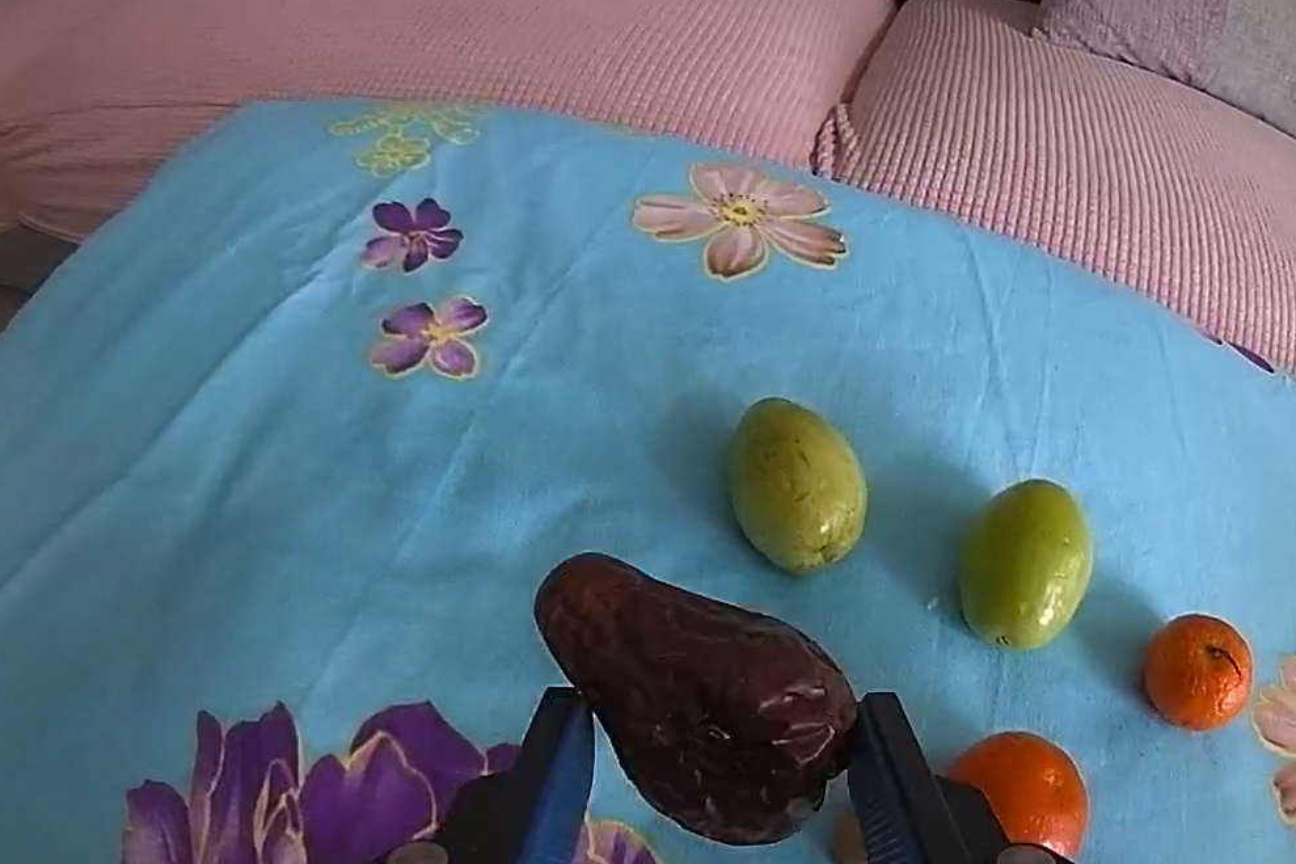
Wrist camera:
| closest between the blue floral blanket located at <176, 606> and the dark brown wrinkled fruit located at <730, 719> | dark brown wrinkled fruit |
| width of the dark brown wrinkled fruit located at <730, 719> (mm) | 32 |
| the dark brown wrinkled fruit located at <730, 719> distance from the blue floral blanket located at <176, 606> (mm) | 170 |
